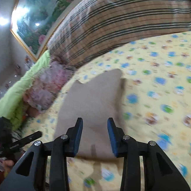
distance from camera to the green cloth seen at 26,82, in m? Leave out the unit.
0.507
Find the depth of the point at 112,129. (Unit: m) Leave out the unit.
0.093
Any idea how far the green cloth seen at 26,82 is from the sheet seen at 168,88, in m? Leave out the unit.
0.764
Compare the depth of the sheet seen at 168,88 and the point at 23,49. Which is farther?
point at 23,49
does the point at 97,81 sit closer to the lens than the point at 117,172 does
No
